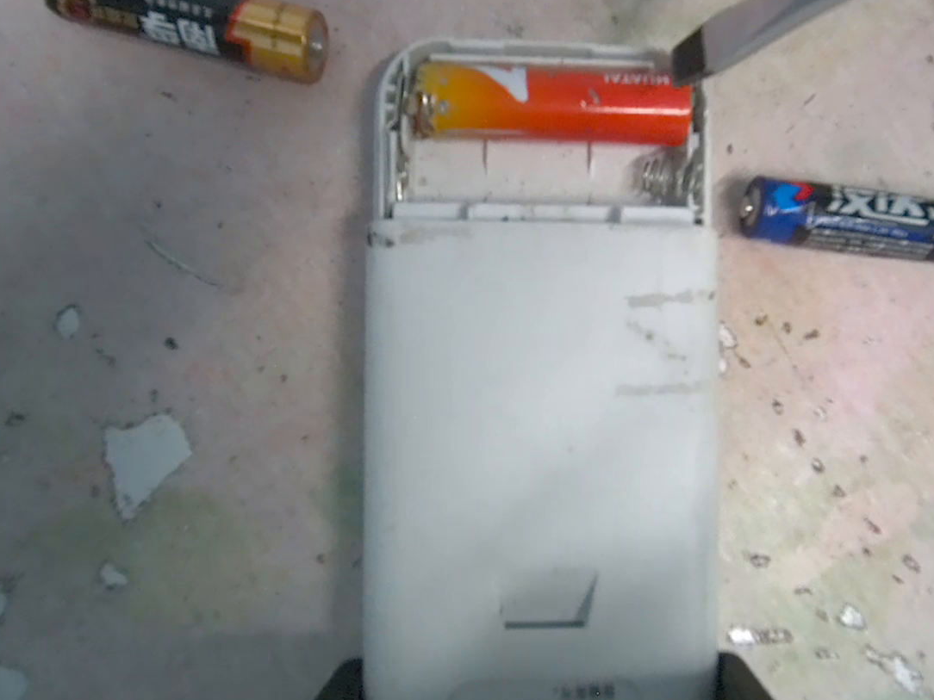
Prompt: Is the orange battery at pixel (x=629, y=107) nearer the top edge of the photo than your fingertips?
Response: Yes.

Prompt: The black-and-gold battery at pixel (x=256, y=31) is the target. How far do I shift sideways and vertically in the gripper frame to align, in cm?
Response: Shift 4.3 centimetres to the left and 8.8 centimetres up.

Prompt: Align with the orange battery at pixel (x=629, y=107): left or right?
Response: Hmm, right.

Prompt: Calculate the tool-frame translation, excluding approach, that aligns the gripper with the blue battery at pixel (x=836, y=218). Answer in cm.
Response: The alignment correction needed for the blue battery at pixel (x=836, y=218) in the gripper's frame is 5.1 centimetres to the right and 6.2 centimetres up.

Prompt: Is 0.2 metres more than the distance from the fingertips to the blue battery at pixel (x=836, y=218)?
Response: yes

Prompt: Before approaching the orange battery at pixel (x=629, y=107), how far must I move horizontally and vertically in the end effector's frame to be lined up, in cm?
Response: The in-plane displacement from the gripper axis to the orange battery at pixel (x=629, y=107) amounts to 1.6 centimetres to the right and 7.8 centimetres up.

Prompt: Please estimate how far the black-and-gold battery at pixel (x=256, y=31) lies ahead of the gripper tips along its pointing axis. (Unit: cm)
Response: Estimated 4.3 centimetres.

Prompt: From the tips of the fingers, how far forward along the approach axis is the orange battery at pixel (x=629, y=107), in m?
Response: That'd be 0.036 metres.

